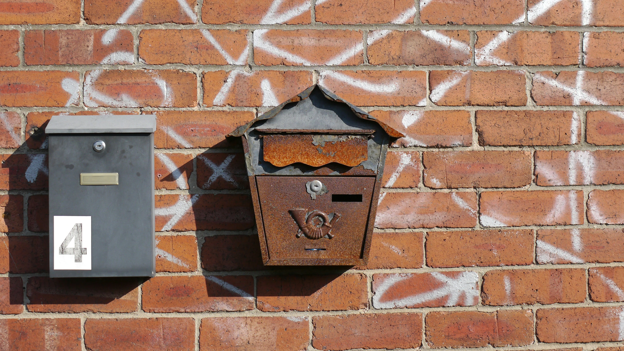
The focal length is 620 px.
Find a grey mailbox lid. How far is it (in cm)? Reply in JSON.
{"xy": [102, 124], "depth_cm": 124.6}
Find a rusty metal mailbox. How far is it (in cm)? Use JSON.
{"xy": [315, 179], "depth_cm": 124.1}
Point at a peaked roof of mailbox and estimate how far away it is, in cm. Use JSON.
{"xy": [326, 95], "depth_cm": 123.4}
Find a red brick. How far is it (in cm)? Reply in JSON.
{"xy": [308, 47], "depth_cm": 134.9}
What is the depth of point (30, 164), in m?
1.326
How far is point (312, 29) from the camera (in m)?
1.350
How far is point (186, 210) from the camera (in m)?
1.340
